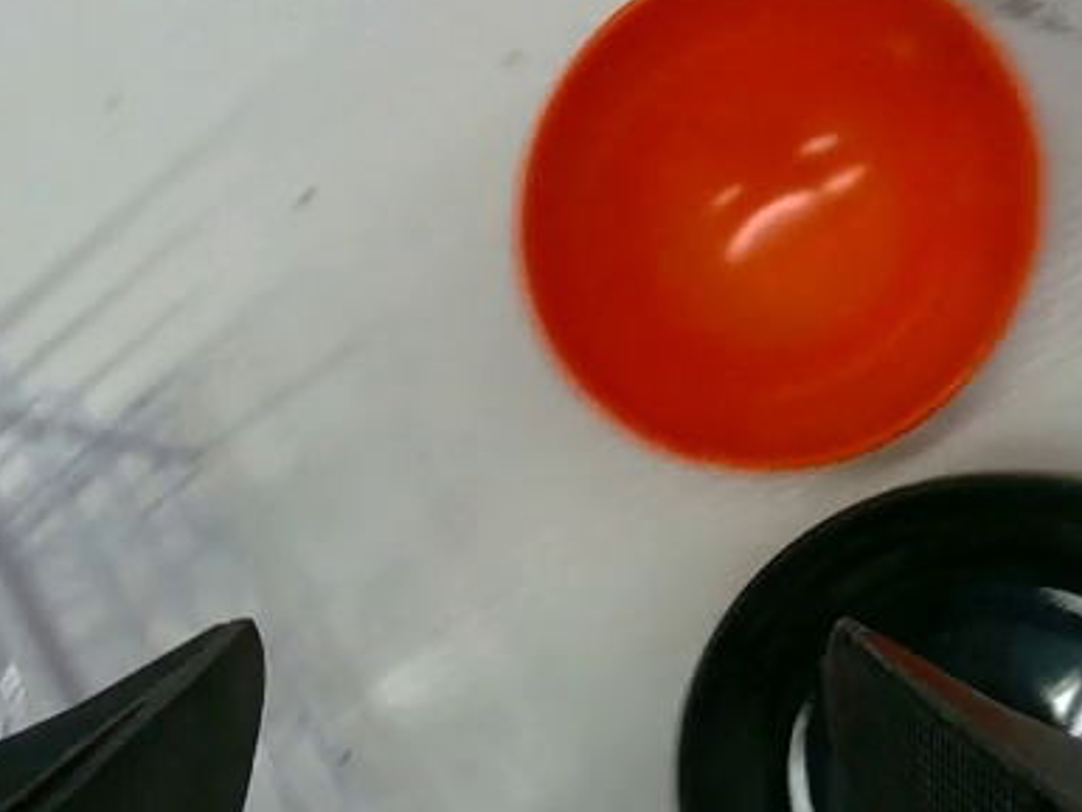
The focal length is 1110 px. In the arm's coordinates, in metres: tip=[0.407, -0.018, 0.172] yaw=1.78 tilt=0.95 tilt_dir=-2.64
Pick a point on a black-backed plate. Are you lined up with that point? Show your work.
Black-backed plate: at (1074, 599)
Spot straight below the gripper: (753, 569)
Error right in the picture ≈ 0.075 m
Error up in the picture ≈ -0.004 m
Picture right, in the arm's axes = (cos(yaw), sin(yaw)) = (cos(1.78), sin(1.78)) = (-0.208, 0.978)
Picture up, in the arm's axes = (-sin(yaw), cos(yaw)) = (-0.978, -0.208)
Move = error right * picture right + error up * picture up = 0.075 * (-0.208, 0.978) + (-0.004) * (-0.978, -0.208) = (-0.012, 0.074) m
Target = tip + move = (0.407, -0.018) + (-0.012, 0.074) = (0.395, 0.056) m
Distance to move = sqrt((-0.012)^2 + 0.074^2) = 0.075 m
Lined up (within 0.02 m)? 0.075 >= 0.02, so no
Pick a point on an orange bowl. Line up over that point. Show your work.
Orange bowl: at (782, 209)
Spot straight below the gripper: (753, 569)
Error right in the picture ≈ 0.012 m
Error up in the picture ≈ 0.086 m
Picture right, in the arm's axes = (cos(yaw), sin(yaw)) = (cos(1.78), sin(1.78)) = (-0.208, 0.978)
Picture up, in the arm's axes = (-sin(yaw), cos(yaw)) = (-0.978, -0.208)
Move = error right * picture right + error up * picture up = 0.012 * (-0.208, 0.978) + 0.086 * (-0.978, -0.208) = (-0.087, -0.006) m
Target = tip + move = (0.407, -0.018) + (-0.087, -0.006) = (0.320, -0.024) m
Distance to move = sqrt((-0.087)^2 + (-0.006)^2) = 0.087 m
Lined up before moving (within 0.02 m)? 0.087 >= 0.02, so no
